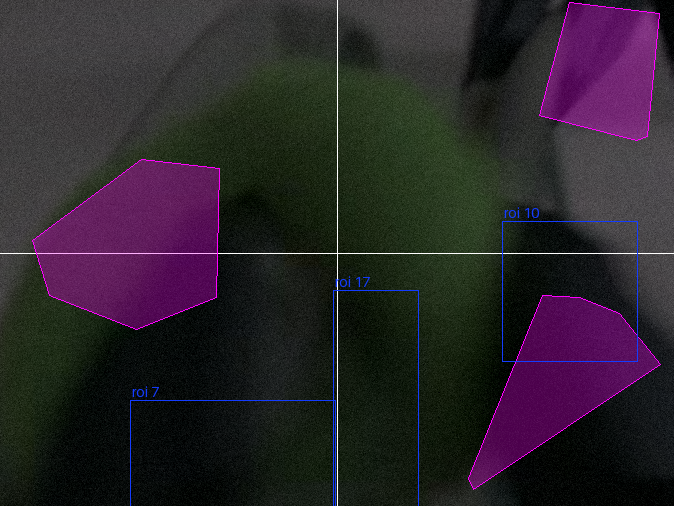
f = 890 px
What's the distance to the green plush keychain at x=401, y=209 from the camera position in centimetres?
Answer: 8.4 cm
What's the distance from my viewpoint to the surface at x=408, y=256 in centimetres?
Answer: 8.3 cm
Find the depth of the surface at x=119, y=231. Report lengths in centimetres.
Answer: 9.0 cm
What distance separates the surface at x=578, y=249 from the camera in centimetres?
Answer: 8.2 cm
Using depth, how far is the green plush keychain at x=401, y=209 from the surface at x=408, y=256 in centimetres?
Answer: 0.4 cm
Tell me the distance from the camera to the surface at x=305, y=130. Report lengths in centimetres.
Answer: 8.7 cm
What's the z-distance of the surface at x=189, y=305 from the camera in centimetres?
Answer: 7.3 cm
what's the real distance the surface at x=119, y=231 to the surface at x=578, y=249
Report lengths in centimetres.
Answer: 4.5 cm
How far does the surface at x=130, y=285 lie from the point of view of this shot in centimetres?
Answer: 8.7 cm
